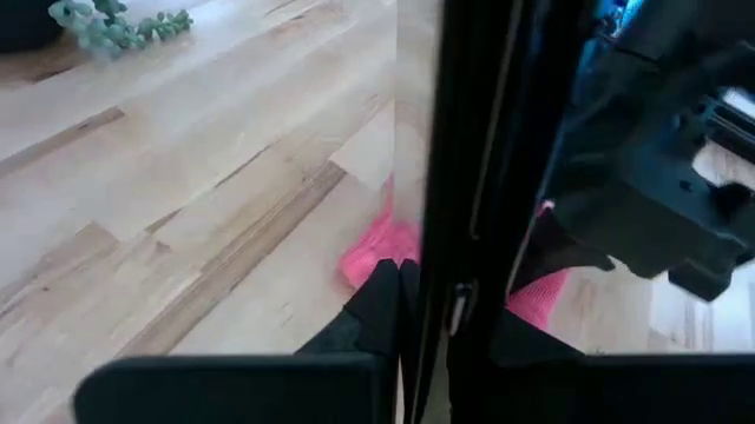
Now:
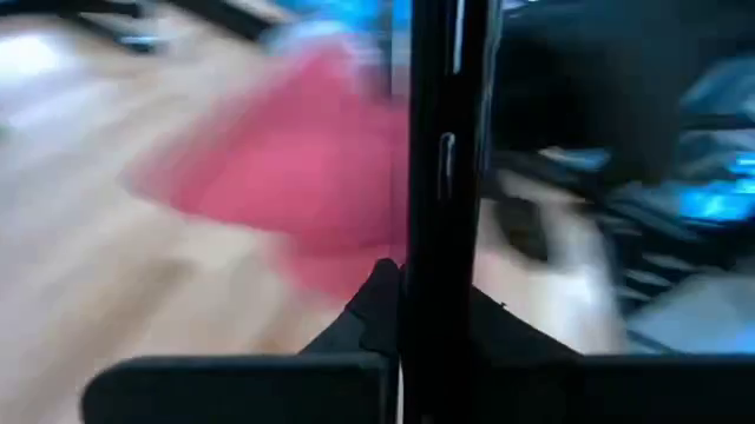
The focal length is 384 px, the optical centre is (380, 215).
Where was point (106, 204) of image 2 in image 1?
[284, 100]
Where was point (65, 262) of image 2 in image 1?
[252, 148]
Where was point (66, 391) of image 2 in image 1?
[256, 263]
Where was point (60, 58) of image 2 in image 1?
out of view
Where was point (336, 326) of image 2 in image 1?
on the gripper
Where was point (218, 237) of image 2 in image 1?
[382, 148]
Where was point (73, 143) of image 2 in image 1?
[257, 39]
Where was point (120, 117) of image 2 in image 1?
[295, 18]
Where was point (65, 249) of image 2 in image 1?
[252, 136]
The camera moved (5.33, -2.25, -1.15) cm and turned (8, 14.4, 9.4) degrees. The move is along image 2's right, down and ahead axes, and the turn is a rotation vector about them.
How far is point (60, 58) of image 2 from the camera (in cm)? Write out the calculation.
Same point in image 1: out of view, so can't triangulate
Depth by eye ≈ 40.6 cm
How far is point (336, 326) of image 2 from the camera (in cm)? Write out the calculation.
Same point in image 1: it moves with the camera, so can't triangulate
Depth by eye ≈ 6.8 cm
